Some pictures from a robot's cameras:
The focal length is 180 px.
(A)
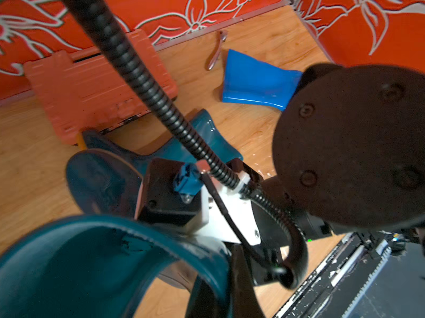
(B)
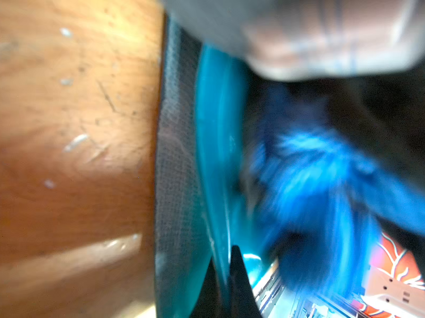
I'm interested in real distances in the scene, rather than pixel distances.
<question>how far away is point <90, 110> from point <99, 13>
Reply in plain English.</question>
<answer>They're about 2.4 cm apart.</answer>
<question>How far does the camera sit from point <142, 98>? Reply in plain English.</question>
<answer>Roughly 6.2 cm.</answer>
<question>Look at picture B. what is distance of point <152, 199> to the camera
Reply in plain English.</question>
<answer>About 7.8 cm.</answer>
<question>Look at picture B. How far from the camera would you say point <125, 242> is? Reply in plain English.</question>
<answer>Estimated at 7.4 cm.</answer>
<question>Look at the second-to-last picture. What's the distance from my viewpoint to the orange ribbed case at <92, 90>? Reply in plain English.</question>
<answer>41.2 cm from the camera.</answer>
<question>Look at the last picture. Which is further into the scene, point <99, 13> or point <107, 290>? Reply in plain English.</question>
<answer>Point <107, 290> is further away.</answer>
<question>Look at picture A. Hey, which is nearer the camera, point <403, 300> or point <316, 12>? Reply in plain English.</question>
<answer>Point <403, 300> sits closer.</answer>
